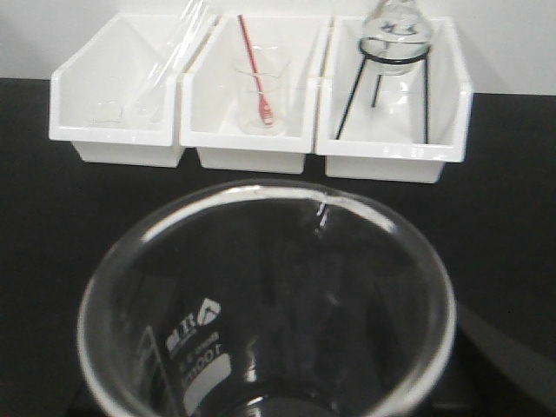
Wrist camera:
**Question:** Say the depth of the spot at (62, 260).
a. 6.6 centimeters
b. 23.5 centimeters
c. 44.3 centimeters
d. 12.4 centimeters
**Answer:** c

**Question:** Compare the depth of the spot at (309, 275) and the spot at (493, 313). Which is farther?
a. the spot at (493, 313)
b. the spot at (309, 275)
**Answer:** a

**Question:** Depth-wise, the spot at (212, 384) or the spot at (524, 62): which comes first?
a. the spot at (524, 62)
b. the spot at (212, 384)
**Answer:** b

**Question:** please estimate depth for the spot at (349, 367)
a. 11.5 centimeters
b. 8.2 centimeters
**Answer:** a

**Question:** What depth does the camera see the spot at (123, 242) at?
a. 9.7 centimeters
b. 3.0 centimeters
c. 1.7 centimeters
d. 5.4 centimeters
**Answer:** a

**Question:** Q: distance between the spot at (493, 313) and the spot at (349, 367)?
a. 46.8 centimeters
b. 32.1 centimeters
c. 68.1 centimeters
**Answer:** b

